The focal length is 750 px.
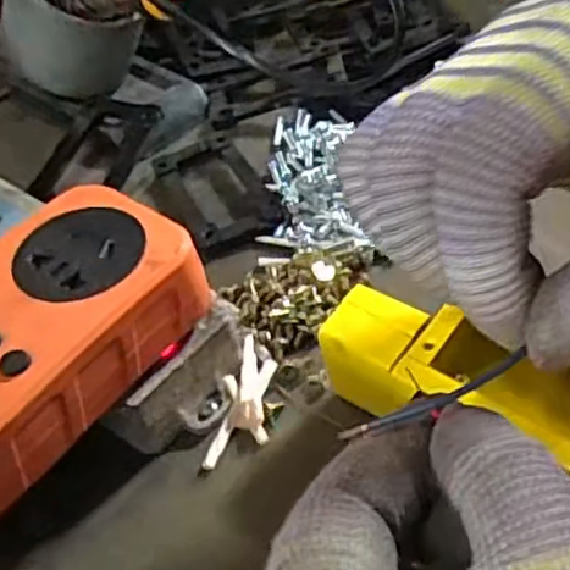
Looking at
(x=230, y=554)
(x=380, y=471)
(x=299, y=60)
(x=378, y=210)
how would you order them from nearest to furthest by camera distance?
(x=380, y=471), (x=378, y=210), (x=230, y=554), (x=299, y=60)

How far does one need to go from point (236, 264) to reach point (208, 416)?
8.6 centimetres

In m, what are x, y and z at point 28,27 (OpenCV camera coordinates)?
(-0.120, -0.122, 0.385)

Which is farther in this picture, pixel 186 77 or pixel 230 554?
pixel 186 77

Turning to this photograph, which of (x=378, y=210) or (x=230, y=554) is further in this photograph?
(x=230, y=554)

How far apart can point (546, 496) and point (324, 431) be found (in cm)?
14.1

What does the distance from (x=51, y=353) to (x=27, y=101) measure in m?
0.257

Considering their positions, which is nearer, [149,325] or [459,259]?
[459,259]

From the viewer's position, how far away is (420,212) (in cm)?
17.6

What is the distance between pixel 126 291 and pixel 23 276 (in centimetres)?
3.4

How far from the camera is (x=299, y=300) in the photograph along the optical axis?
0.309 metres

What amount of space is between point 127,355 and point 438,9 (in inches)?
13.86

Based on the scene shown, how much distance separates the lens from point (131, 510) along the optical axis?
25.9 cm

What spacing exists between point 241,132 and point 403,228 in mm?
242

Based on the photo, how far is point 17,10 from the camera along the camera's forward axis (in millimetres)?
378

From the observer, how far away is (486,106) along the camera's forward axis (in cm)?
15.9

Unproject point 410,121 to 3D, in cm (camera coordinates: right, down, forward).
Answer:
(3.0, -3.8, 17.8)

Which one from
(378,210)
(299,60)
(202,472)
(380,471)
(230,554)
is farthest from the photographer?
(299,60)

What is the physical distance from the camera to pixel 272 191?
1.198ft

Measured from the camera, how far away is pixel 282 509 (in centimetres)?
25.2

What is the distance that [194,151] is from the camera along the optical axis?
1.272 feet

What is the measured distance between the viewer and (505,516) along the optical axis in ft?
0.441

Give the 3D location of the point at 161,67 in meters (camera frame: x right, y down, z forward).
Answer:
(-0.065, -0.118, 0.431)
